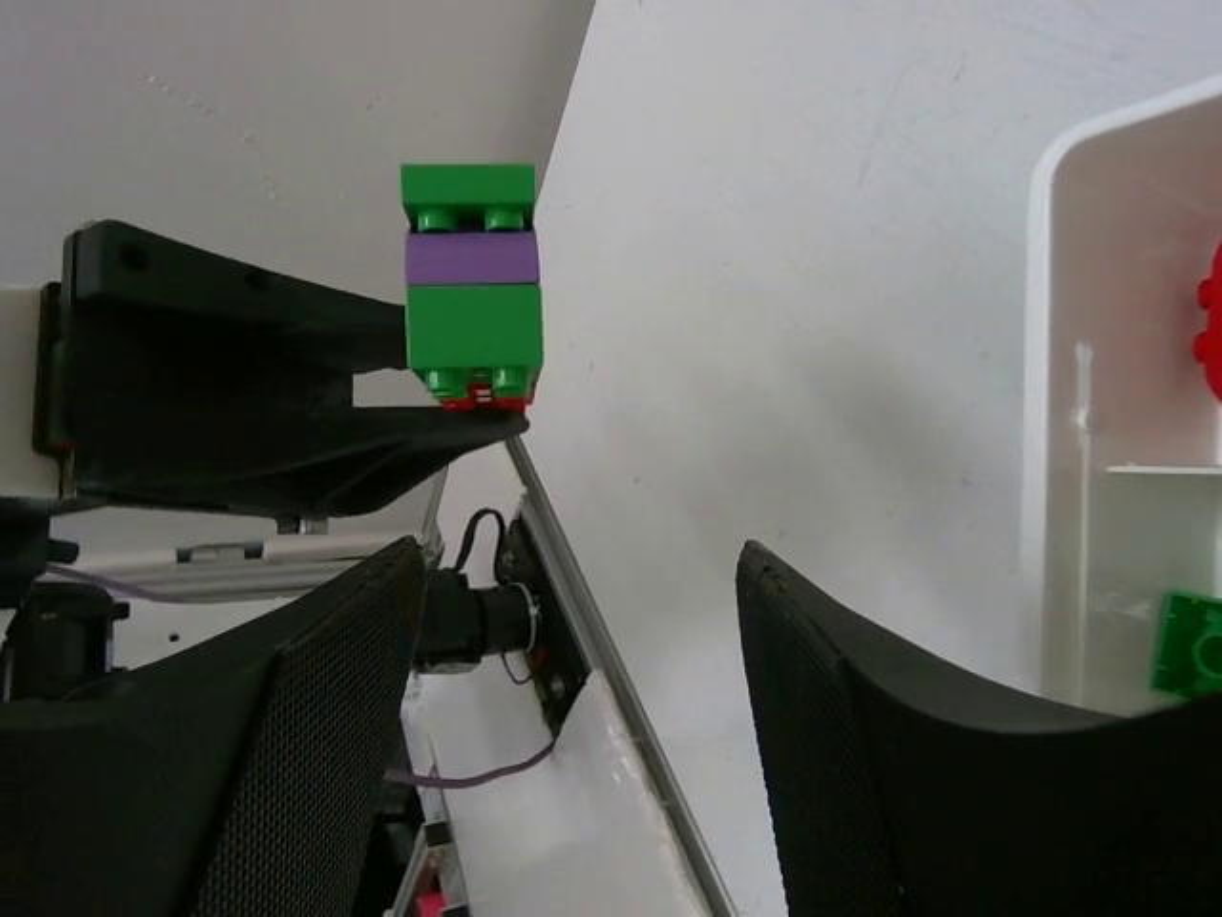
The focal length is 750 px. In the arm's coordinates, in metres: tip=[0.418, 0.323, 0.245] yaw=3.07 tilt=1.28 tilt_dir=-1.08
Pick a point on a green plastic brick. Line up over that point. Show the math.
Green plastic brick: pixel (447, 199)
Spot straight below the gripper: (1156, 540)
Error right in the picture ≈ -0.033 m
Error up in the picture ≈ 0.080 m
Picture right, in the arm's axes = (cos(yaw), sin(yaw)) = (cos(3.07), sin(3.07)) = (-0.997, 0.072)
Picture up, in the arm's axes = (-sin(yaw), cos(yaw)) = (-0.072, -0.997)
Move = error right * picture right + error up * picture up = -0.033 * (-0.997, 0.072) + 0.080 * (-0.072, -0.997) = (0.027, -0.082) m
New position = tip + move = (0.418, 0.323) + (0.027, -0.082) = (0.445, 0.241) m
Length of the move = sqrt(0.027^2 + (-0.082)^2) = 0.086 m
Lined up before the move (within 0.02 m)? 0.086 >= 0.02, so no
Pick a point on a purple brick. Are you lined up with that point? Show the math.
Purple brick: pixel (443, 258)
Spot straight below the gripper: (1156, 540)
Error right in the picture ≈ -0.035 m
Error up in the picture ≈ 0.067 m
Picture right, in the arm's axes = (cos(yaw), sin(yaw)) = (cos(3.07), sin(3.07)) = (-0.997, 0.072)
Picture up, in the arm's axes = (-sin(yaw), cos(yaw)) = (-0.072, -0.997)
Move = error right * picture right + error up * picture up = -0.035 * (-0.997, 0.072) + 0.067 * (-0.072, -0.997) = (0.030, -0.069) m
New position = tip + move = (0.418, 0.323) + (0.030, -0.069) = (0.448, 0.254) m
Length of the move = sqrt(0.030^2 + (-0.069)^2) = 0.075 m
Lined up (within 0.02 m)? 0.075 >= 0.02, so no
